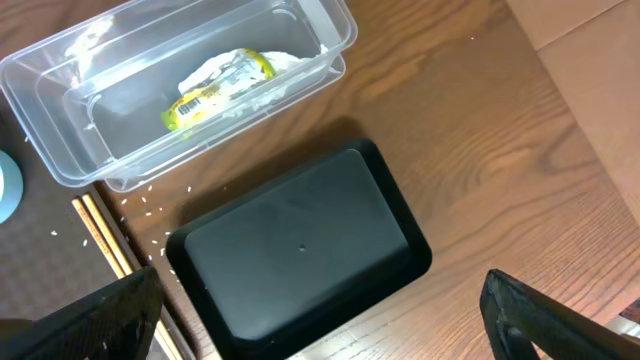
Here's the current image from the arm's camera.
sideways offset the black tray at pixel [296, 255] vs gripper
Report lengths in cm. Use signs: + is left.
2.7

Let me know the depth of the black tray at pixel [296, 255]. Report lengths in cm.
40.5

